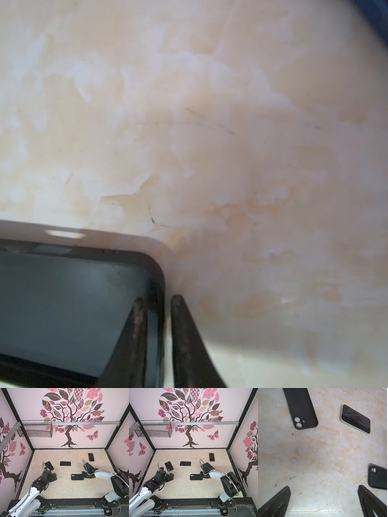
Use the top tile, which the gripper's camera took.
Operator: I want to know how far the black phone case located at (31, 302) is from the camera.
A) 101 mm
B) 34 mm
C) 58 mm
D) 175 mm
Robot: A) 101 mm
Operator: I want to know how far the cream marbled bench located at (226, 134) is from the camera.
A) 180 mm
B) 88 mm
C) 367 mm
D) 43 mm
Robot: B) 88 mm
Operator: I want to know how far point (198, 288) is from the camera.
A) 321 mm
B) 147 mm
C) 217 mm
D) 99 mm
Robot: D) 99 mm
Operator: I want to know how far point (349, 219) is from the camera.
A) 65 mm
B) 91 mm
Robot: B) 91 mm
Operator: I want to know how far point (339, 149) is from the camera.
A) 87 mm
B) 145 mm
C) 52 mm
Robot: A) 87 mm
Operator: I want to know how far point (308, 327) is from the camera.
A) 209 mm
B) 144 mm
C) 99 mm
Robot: C) 99 mm
